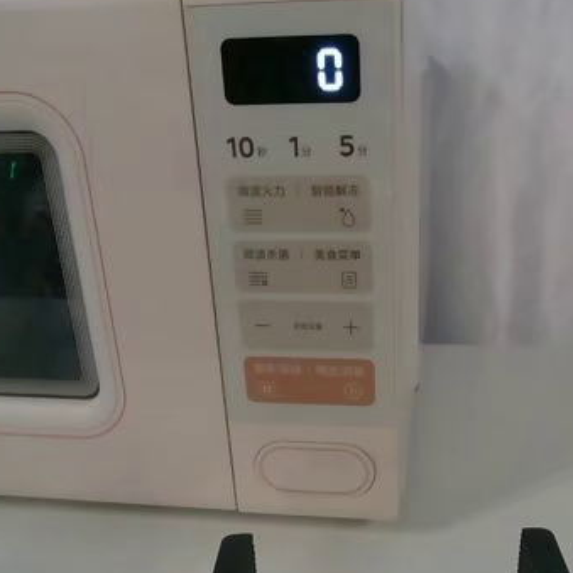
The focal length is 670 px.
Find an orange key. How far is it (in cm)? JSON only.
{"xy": [308, 382], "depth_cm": 29.7}
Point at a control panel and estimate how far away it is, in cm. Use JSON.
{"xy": [301, 259], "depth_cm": 27.6}
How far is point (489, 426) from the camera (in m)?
0.427
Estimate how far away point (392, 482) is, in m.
0.314
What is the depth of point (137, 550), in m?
0.327
